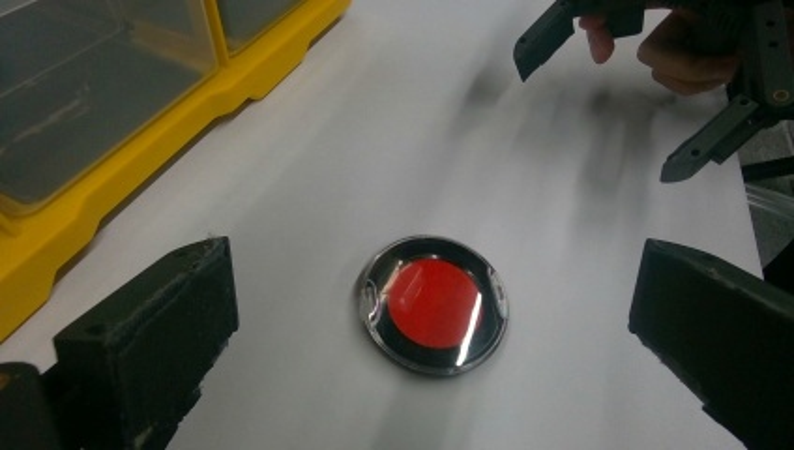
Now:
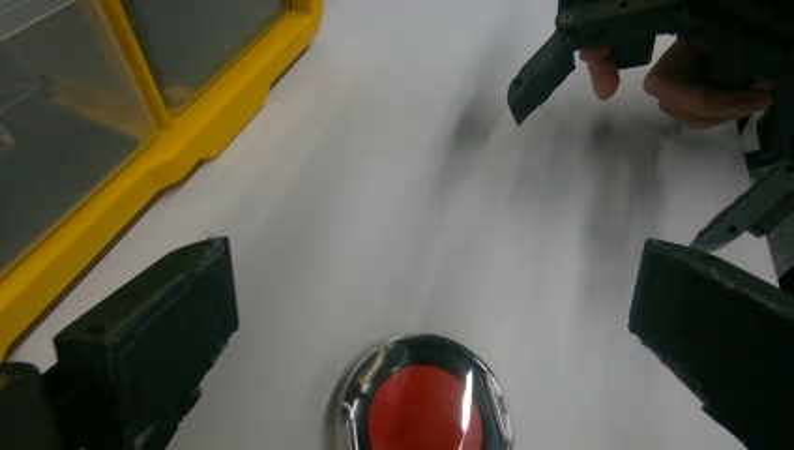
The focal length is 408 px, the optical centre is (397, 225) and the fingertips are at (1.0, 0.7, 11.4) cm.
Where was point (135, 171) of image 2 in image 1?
[198, 98]
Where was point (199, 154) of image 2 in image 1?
[249, 92]
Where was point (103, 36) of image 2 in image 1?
out of view
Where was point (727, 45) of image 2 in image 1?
[704, 9]
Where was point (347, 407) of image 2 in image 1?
[370, 284]
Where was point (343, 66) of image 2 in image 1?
[369, 37]
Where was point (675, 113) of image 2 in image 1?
[666, 81]
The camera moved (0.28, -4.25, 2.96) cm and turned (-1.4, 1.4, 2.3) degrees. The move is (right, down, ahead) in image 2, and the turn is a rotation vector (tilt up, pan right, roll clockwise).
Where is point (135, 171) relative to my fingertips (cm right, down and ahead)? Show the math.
In image 1: (198, 98)
Lens distortion: small
Corrected for the turn = (198, 98) rotated by (1.4, -1.4, -2.3) degrees = (179, 94)
Disparity in y = 94 - 171 = -77 px
Pixels from centre = 94 - 225 = -131 px
Depth = (focal length * move down - pixels from centre * move ahead) / disparity = (408 * (-4.25) - (-131) * 2.96) / (-77) = (-1734 - (-387.76)) / (-77) = -1346.24 / (-77) = 17.5 cm
Right of the camera = (x - centre x) * depth / focal length = (135 - 397) * 17.5 / 408 = -11.2 cm
Down from the camera = (y - centre y) * depth / focal length = (171 - 225) * 17.5 / 408 = -2.3 cm
From the fingertips = (right, down, depth) - fingertips = (-11.2, -2.3, 17.5) - (1.0, 0.7, 11.4) = (-12.2, -3.0, 6.1) cm
Would closing now pinch that exact spot? no
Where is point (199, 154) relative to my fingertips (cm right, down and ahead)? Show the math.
In image 1: (249, 92)
Lens distortion: small
Corrected for the turn = (249, 92) rotated by (1.4, -1.4, -2.3) degrees = (231, 86)
Disparity in y = 86 - 154 = -68 px
Pixels from centre = 86 - 225 = -139 px
Depth = (focal length * move down - pixels from centre * move ahead) / disparity = (408 * (-4.25) - (-139) * 2.96) / (-68) = (-1734 - (-411.44)) / (-68) = -1322.56 / (-68) = 19.4 cm
Right of the camera = (x - centre x) * depth / focal length = (199 - 397) * 19.4 / 408 = -9.4 cm
Down from the camera = (y - centre y) * depth / focal length = (154 - 225) * 19.4 / 408 = -3.4 cm
From the fingertips = (right, down, depth) - fingertips = (-9.4, -3.4, 19.4) - (1.0, 0.7, 11.4) = (-10.4, -4.1, 8.0) cm
Would closing now pinch that exact spot? no
